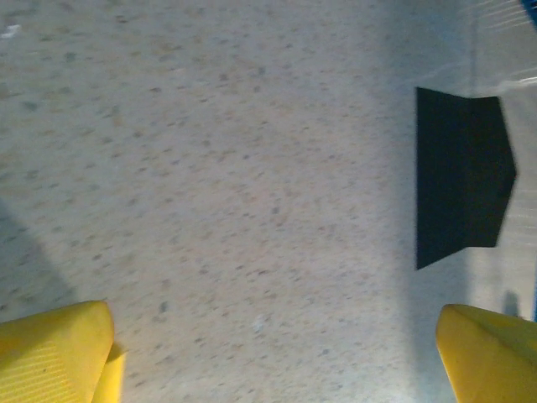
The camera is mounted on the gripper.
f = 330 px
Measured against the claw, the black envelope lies right.
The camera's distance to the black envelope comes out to 14.8 in.
